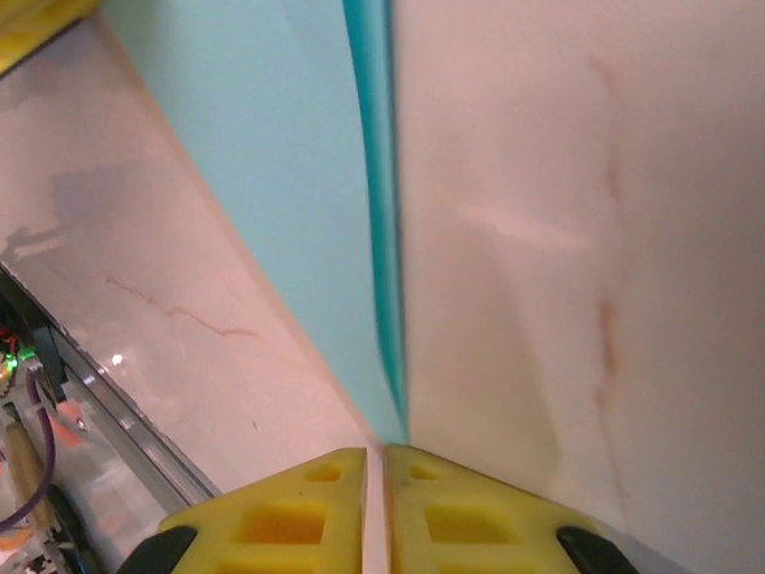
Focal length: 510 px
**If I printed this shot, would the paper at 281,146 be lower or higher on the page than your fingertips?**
higher

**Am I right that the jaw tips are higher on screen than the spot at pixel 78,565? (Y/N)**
Y

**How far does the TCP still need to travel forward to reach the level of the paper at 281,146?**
1.6 cm

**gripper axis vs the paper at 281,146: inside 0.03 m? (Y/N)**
N

